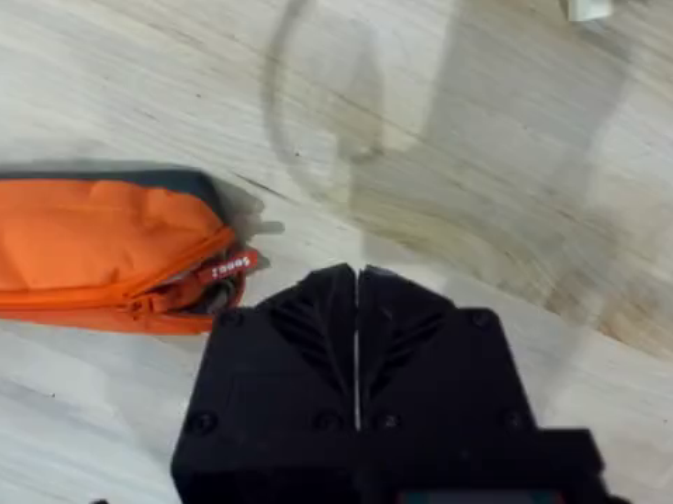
From the lens, the point at (x=118, y=34) is about 10.6 in away.
From the lens, the point at (x=576, y=201) is about 10.7 in away.
The straight-line distance between the point at (x=118, y=407) and the point at (x=262, y=41) is 11.3 in.
Measured in 3D, the distance from the point at (x=576, y=201) to the point at (x=454, y=261) is 2.9 in.
By my estimate, the point at (x=118, y=407) is 15.4 in from the camera.
Along the camera's viewing axis, the point at (x=38, y=478) is 17.3 in out.
The range from the camera to the point at (x=454, y=261) is 11.7 in.
